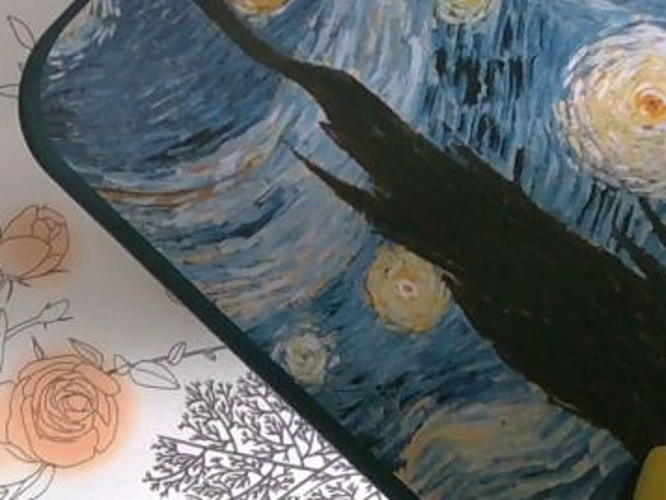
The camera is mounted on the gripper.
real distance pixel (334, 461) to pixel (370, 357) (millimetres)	78
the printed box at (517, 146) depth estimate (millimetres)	102
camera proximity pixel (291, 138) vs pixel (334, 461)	pixel (291, 138)
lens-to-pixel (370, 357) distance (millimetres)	99
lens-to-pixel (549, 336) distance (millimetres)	99
